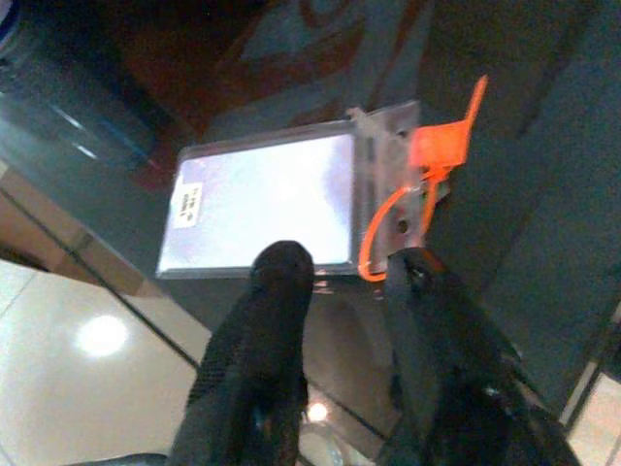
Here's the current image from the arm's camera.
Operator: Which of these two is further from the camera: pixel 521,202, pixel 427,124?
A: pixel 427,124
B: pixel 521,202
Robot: A
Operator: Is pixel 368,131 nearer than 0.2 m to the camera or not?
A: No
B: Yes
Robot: B
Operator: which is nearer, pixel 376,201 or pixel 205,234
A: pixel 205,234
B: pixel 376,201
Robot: B
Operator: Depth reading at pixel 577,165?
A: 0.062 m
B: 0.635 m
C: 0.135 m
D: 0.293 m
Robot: C
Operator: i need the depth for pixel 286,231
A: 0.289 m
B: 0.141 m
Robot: B
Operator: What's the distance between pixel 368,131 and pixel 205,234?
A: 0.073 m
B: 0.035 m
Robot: A
